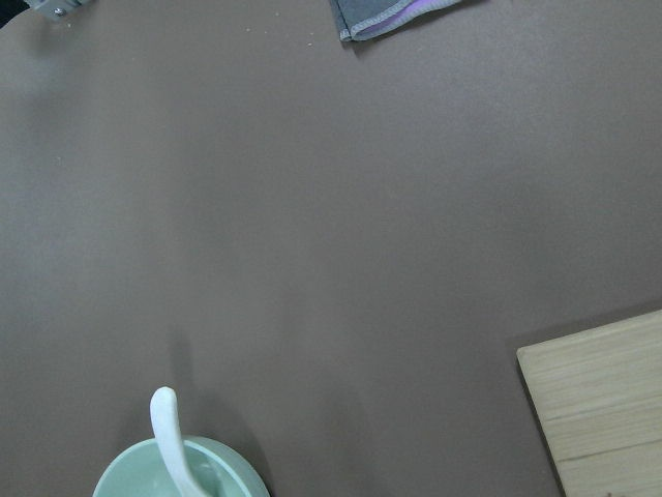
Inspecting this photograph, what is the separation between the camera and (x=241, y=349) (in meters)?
0.36

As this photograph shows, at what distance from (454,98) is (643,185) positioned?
0.13m

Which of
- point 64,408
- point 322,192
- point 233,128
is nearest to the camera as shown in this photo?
point 322,192

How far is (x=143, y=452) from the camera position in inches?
12.61

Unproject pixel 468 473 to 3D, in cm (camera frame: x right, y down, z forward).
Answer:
(8.5, 14.2, 30.0)

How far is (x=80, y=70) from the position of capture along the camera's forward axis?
0.44m

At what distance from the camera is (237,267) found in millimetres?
367

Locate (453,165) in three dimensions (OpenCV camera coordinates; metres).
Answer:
(0.082, -0.055, 0.322)

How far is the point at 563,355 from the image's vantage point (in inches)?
10.84

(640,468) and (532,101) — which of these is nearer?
(640,468)

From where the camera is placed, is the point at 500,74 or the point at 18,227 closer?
the point at 500,74

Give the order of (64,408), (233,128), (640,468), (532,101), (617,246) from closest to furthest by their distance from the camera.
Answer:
(640,468) < (617,246) < (532,101) < (233,128) < (64,408)

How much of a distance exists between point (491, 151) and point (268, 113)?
0.17m

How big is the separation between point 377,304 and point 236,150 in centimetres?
16.4

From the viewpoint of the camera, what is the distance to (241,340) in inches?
14.18

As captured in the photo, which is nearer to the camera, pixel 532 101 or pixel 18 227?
pixel 532 101

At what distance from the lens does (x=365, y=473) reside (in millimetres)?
321

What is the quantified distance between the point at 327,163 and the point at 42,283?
0.927ft

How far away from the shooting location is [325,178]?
1.149 feet

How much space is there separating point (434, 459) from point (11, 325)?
38.5 cm

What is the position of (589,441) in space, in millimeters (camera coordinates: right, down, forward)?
(143, 109, 266)

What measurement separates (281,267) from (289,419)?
10.9cm

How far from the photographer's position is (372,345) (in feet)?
1.07
